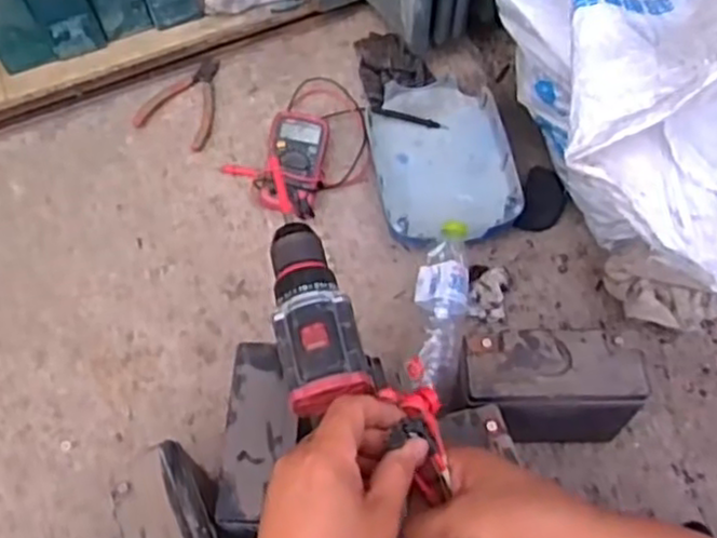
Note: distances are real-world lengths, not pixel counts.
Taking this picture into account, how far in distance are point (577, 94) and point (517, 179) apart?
1.181ft

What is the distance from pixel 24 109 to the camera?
1.093 metres

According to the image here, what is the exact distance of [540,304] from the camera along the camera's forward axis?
0.961 meters

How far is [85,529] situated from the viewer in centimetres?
85.7

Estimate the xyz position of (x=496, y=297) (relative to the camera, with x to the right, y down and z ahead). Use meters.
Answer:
(0.176, 0.037, 0.957)

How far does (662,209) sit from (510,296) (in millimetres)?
366

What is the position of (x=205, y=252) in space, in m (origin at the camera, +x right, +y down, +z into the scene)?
(-0.204, -0.022, 0.998)

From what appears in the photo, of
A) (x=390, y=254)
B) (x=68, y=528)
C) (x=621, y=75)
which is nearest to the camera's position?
(x=621, y=75)

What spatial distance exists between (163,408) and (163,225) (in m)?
0.252

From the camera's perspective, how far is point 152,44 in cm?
113.8

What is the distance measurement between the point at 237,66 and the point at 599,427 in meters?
0.707

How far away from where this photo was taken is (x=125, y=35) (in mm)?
1139

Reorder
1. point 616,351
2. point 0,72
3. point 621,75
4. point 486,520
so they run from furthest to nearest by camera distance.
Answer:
point 0,72 > point 616,351 > point 621,75 > point 486,520

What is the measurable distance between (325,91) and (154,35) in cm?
28.7

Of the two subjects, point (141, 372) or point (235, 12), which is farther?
point (235, 12)

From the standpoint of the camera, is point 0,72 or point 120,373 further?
point 0,72

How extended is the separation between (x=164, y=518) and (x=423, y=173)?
1.873ft

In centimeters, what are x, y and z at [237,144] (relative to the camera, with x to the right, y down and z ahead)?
(-17.2, -17.7, 106.1)

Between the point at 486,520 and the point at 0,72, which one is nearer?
the point at 486,520

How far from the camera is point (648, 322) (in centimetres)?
93.4

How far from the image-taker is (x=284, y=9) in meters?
1.151

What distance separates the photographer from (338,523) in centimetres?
37.3

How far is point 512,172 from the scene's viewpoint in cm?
98.9
